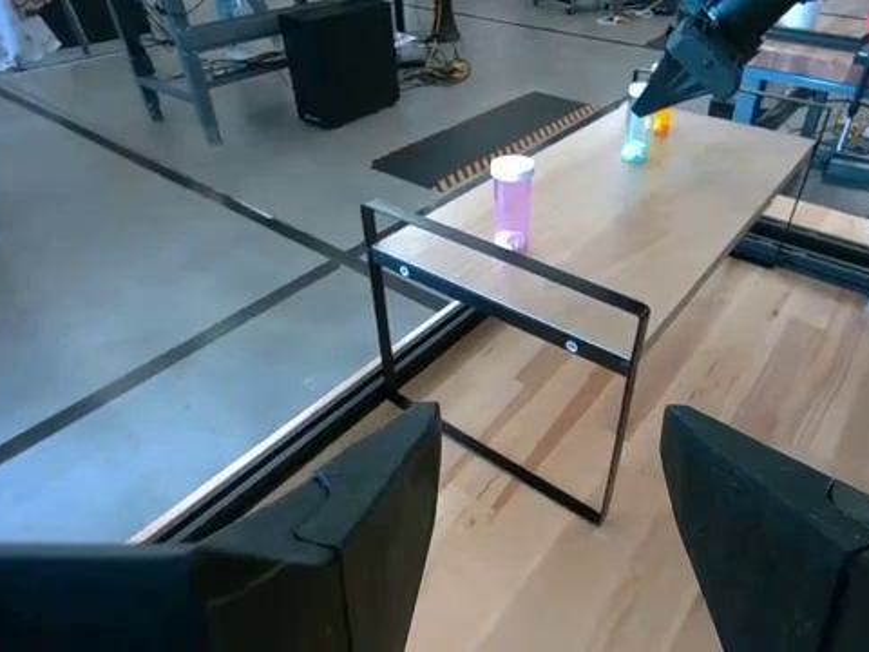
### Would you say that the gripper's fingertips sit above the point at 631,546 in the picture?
Yes.

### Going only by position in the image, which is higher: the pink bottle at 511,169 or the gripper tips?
The pink bottle at 511,169 is higher in the image.

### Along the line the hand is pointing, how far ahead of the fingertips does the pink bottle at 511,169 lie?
Estimated 27.6 centimetres.

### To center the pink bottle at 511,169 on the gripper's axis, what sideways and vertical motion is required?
It's 1.0 centimetres to the left and 2.6 centimetres up in the gripper's frame.

